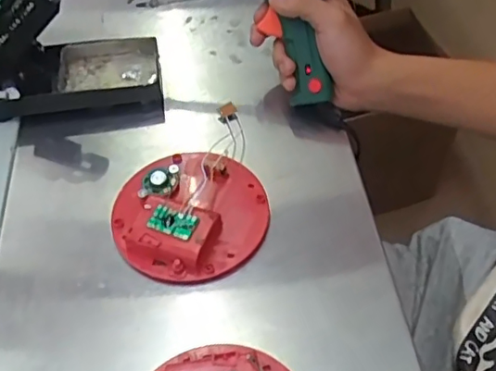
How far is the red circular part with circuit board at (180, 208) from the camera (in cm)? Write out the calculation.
Opposite edges: (110, 216), (270, 216)
Actual size ≈ 12.7 cm
Size in pixels = 270 - 110 = 160 px
Focal length ≈ 570 px
Depth = focal length × actual size / size in pixels = 570 × 12.7 / 160 = 45.2 cm
